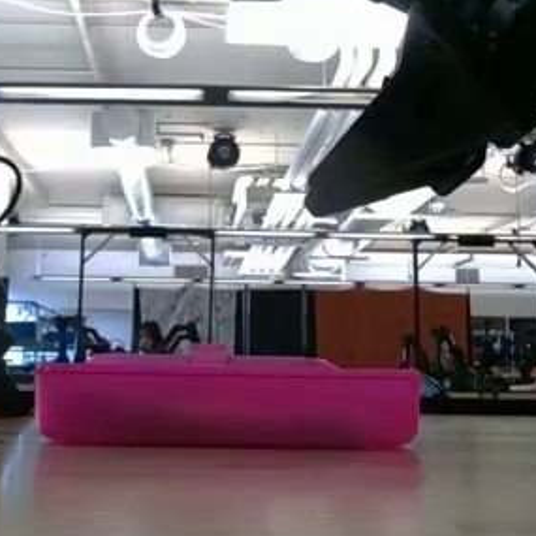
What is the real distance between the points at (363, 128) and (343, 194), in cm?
3.8
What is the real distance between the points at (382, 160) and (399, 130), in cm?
1.3
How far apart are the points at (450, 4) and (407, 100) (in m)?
0.065
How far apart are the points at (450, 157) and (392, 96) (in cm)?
5.6
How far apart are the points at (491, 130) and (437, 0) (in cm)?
8.3
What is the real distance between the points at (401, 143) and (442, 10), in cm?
8.5
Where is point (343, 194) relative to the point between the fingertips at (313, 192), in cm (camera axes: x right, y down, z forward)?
1.6, -0.1, 0.8
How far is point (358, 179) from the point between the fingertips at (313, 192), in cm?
2.6
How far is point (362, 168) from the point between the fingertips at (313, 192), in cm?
2.8
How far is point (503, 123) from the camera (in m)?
0.235
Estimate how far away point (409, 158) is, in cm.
25.0
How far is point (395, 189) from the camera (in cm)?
29.4
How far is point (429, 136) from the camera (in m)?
0.246
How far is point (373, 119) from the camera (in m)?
0.254
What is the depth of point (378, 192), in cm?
29.0
